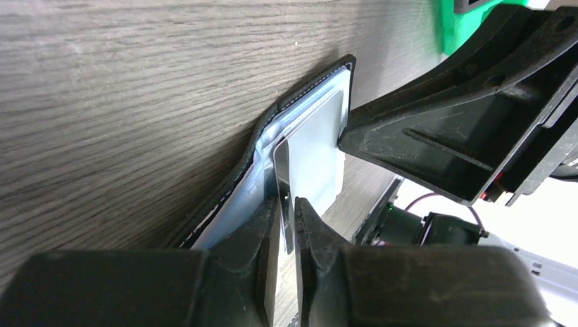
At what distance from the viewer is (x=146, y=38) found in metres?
0.07

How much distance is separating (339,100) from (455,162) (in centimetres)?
7.4

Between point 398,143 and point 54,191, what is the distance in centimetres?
14.8

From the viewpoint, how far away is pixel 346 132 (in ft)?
0.54

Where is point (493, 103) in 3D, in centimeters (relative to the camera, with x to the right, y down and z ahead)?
(10.1, -3.0, 14.8)

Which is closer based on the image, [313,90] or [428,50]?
[313,90]

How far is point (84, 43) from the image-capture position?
60 millimetres

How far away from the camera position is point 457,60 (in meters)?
0.17

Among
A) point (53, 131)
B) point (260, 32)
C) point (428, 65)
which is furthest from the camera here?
point (428, 65)

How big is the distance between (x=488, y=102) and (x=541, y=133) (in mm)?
31

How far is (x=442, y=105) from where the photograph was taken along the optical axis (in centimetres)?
14.9

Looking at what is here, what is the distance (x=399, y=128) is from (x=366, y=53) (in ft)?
0.21

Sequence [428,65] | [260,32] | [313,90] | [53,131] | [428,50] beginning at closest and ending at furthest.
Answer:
[53,131] < [260,32] < [313,90] < [428,50] < [428,65]

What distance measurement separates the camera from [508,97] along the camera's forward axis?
0.14 metres

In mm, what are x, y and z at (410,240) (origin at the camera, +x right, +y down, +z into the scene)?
(184, 117, 459)

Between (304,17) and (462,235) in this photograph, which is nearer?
(304,17)

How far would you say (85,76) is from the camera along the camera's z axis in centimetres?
6.2

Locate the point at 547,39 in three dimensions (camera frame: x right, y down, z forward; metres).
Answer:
(0.114, -0.055, 0.133)

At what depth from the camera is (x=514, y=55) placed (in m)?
0.14

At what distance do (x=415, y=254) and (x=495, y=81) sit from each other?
0.14m

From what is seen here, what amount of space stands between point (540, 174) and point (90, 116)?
19.1 cm

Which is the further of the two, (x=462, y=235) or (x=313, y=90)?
(x=462, y=235)

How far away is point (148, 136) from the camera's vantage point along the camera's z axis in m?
0.08
